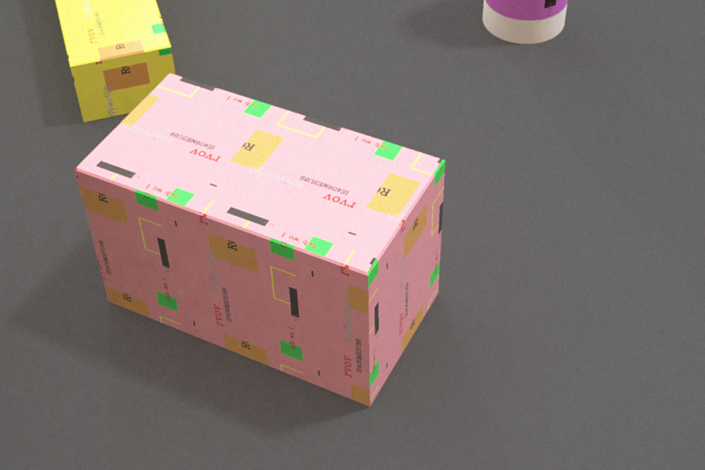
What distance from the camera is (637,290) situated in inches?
19.11

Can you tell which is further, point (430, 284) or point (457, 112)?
point (457, 112)

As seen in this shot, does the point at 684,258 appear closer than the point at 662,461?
No

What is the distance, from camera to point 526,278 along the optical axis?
1.612 ft

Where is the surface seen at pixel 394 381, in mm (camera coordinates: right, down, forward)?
(17, 59, 454)

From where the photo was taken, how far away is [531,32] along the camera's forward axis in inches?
23.79

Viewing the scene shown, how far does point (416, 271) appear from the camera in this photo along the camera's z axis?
443 mm

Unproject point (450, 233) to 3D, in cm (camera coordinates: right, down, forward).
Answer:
(4.4, -0.1, 51.1)

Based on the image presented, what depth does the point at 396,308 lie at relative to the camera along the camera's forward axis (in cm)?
43.5

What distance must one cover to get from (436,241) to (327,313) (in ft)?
0.21

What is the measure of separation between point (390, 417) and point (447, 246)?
0.10 meters

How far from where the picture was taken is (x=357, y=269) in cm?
39.2

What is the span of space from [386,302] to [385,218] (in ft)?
0.11

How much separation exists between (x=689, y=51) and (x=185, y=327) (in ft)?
1.02

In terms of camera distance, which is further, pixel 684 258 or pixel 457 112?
pixel 457 112

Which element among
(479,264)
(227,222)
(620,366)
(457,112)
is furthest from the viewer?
(457,112)

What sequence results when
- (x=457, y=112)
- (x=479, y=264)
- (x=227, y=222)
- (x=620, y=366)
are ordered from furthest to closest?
(x=457, y=112)
(x=479, y=264)
(x=620, y=366)
(x=227, y=222)

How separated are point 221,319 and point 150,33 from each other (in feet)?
0.58

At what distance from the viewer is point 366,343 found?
41.7 centimetres

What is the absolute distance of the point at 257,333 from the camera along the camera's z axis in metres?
0.45

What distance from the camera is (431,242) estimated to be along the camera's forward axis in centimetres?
45.0

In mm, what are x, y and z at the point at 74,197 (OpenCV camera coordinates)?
(-130, -18, 532)

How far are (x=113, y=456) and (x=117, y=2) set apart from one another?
0.25 metres
